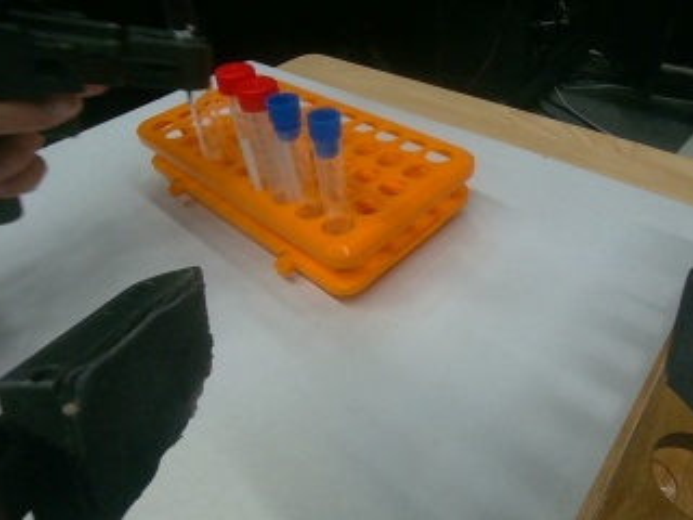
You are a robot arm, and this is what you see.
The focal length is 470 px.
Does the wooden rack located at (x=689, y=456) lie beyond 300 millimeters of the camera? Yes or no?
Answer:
No
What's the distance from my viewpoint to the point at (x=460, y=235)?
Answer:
312 millimeters
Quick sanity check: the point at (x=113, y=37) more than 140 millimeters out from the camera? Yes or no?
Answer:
Yes
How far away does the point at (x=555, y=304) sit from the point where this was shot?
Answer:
259 millimeters
